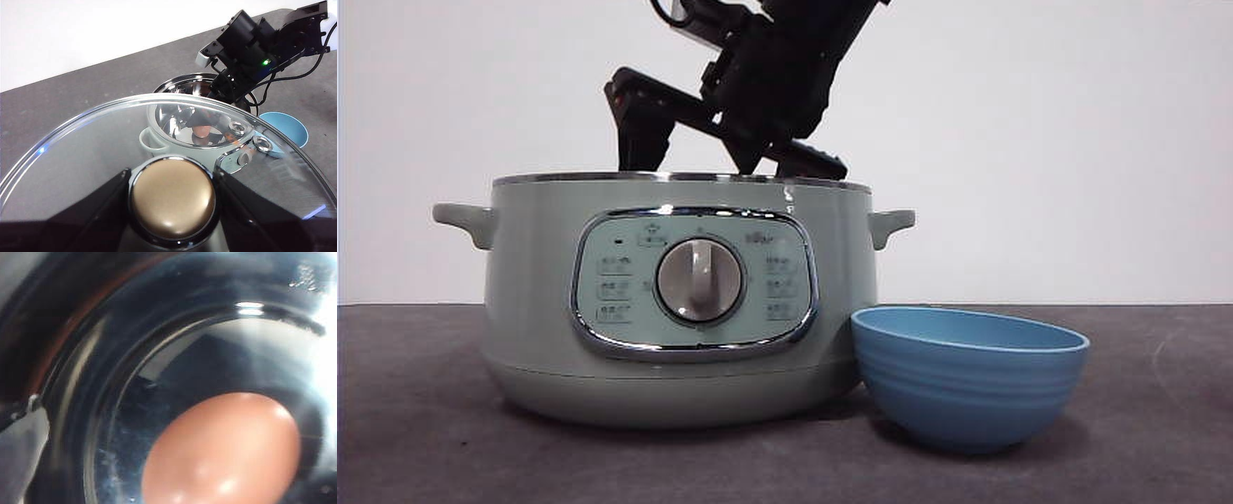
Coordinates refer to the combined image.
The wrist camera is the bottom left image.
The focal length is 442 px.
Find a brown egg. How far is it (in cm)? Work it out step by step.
Position in the image: (222, 458)
Edges: (144, 467), (300, 457)
Size in the image = √((300 - 144)² + (467 - 457)²) = 156 px
True size ≈ 5.1 cm
Distance = focal length × true size / size in the image = 442 × 5.1 / 156 = 14.4 cm
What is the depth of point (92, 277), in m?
0.17
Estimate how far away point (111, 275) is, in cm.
17.8
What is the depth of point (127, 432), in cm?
19.8
